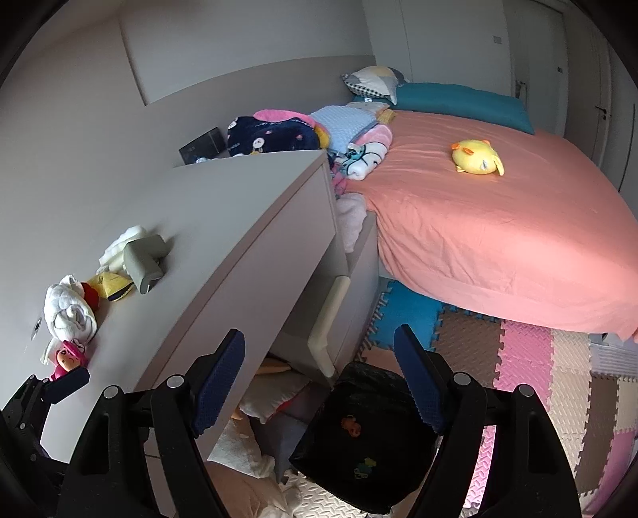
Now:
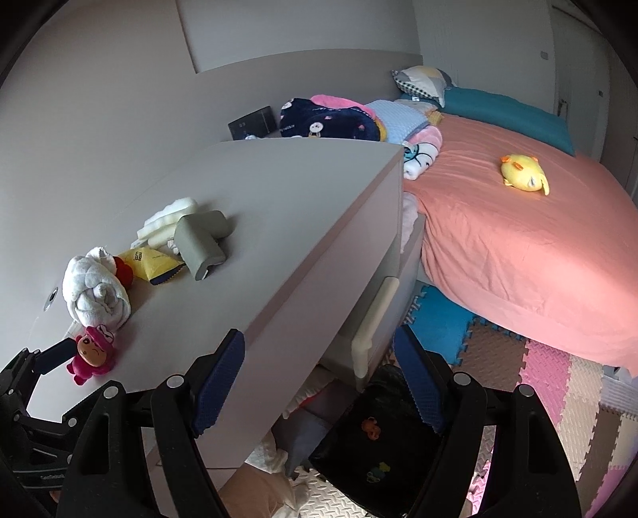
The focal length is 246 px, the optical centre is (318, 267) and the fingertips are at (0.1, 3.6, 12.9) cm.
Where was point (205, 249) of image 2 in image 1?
[143, 268]
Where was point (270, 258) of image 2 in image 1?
[194, 270]
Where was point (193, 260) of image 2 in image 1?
[136, 277]
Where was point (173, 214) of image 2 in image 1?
[125, 241]
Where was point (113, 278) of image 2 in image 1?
[80, 300]
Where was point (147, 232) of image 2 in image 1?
[106, 259]
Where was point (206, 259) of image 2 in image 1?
[145, 276]
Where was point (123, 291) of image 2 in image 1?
[89, 309]
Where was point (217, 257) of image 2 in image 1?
[154, 273]
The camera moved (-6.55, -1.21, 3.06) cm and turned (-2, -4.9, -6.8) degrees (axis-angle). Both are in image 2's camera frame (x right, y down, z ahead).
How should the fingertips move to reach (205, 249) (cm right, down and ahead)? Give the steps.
Same point in image 1: (143, 268)
Lens distortion: too large to triangulate
Depth ≈ 19.5 cm
Right of the camera ≈ -9.8 cm
Down from the camera ≈ -1.5 cm
From the fingertips = (right, down, depth) - fingertips = (-9.8, -1.5, 19.5) - (0.1, 3.6, 12.9) = (-9.9, -5.1, 6.6) cm
If I closed now, would that point be between the fingertips? no
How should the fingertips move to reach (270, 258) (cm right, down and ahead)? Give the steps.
Same point in image 1: (194, 270)
Lens distortion: too large to triangulate
Depth ≈ 21.2 cm
Right of the camera = (x - centre x) × depth / focal length = (270 - 318) × 21.2 / 246 = -4.1 cm
Down from the camera = (y - centre y) × depth / focal length = (258 - 267) × 21.2 / 246 = -0.8 cm
From the fingertips = (right, down, depth) - fingertips = (-4.1, -0.8, 21.2) - (0.1, 3.6, 12.9) = (-4.2, -4.4, 8.3) cm
If I closed now, would that point be between the fingertips? no
